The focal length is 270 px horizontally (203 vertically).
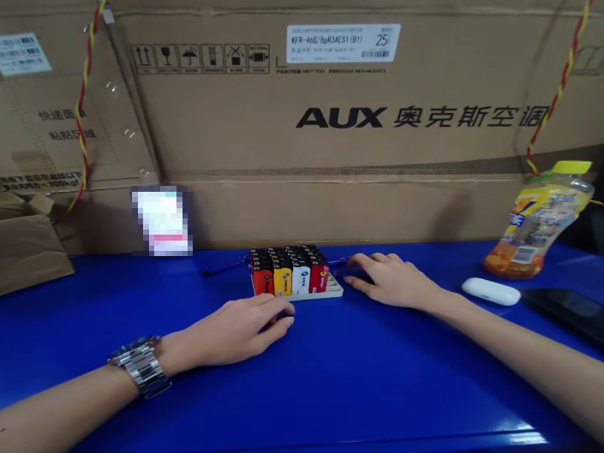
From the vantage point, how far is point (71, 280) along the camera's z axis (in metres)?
0.385

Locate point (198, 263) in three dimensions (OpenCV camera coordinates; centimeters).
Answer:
(-20.1, 9.4, 48.3)

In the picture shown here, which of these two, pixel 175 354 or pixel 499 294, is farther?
pixel 499 294

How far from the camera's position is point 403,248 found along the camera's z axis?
561 mm

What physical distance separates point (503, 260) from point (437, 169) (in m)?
0.221

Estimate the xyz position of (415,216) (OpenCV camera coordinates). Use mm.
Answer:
(215, -22, 555)

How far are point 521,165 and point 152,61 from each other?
62.8 centimetres

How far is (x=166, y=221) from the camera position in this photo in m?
0.446

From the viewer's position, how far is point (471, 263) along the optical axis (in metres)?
0.498

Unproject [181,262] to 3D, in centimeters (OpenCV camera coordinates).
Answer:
(-23.5, 9.3, 48.0)

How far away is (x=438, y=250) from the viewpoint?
55.9 centimetres

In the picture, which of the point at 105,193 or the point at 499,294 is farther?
the point at 105,193

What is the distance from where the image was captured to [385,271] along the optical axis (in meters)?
0.354

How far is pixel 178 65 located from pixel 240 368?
19.61 inches

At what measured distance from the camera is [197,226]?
0.490 meters

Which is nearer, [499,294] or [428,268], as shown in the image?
[499,294]

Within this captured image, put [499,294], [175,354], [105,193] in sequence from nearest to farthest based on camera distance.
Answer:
[175,354]
[499,294]
[105,193]

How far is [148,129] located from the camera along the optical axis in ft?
1.305

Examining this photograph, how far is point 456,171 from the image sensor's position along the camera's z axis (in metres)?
0.517

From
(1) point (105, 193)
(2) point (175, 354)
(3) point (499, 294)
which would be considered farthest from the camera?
(1) point (105, 193)

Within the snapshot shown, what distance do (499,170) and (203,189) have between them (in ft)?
1.720

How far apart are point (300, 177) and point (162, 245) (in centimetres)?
31.1

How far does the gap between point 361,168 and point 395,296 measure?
28.8 centimetres
